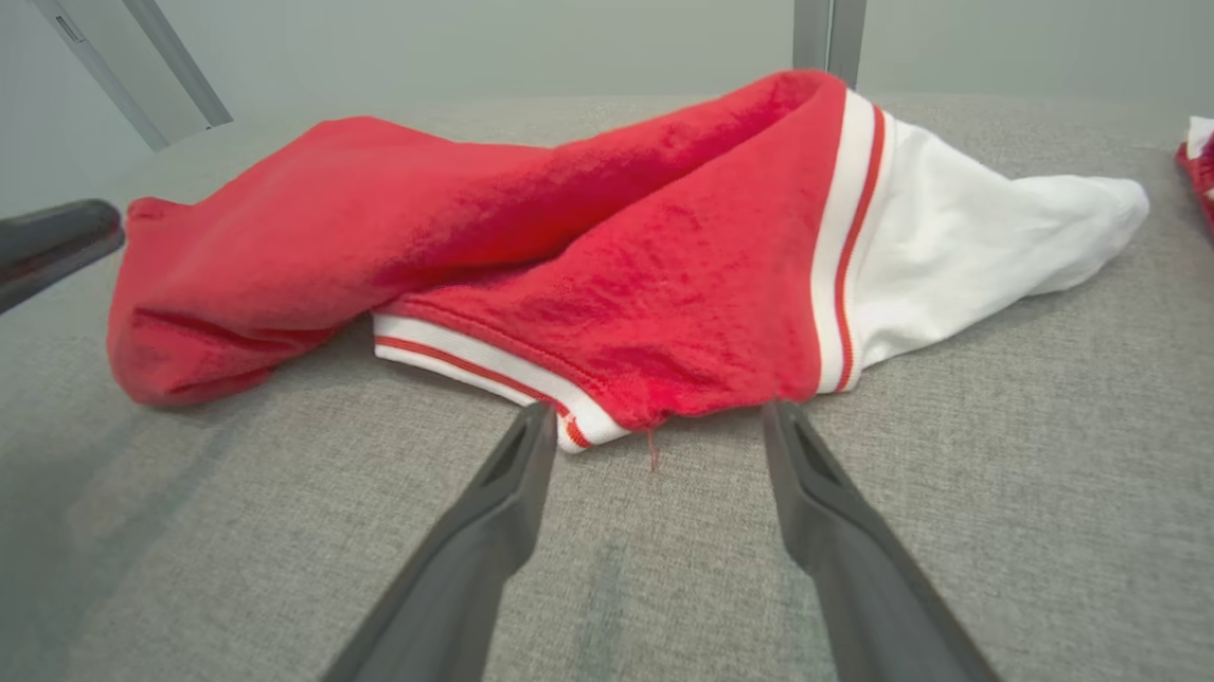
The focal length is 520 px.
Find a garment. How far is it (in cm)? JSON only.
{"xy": [680, 266], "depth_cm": 14.7}
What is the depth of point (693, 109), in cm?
16.0
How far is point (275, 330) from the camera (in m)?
0.176
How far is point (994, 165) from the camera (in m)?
0.218
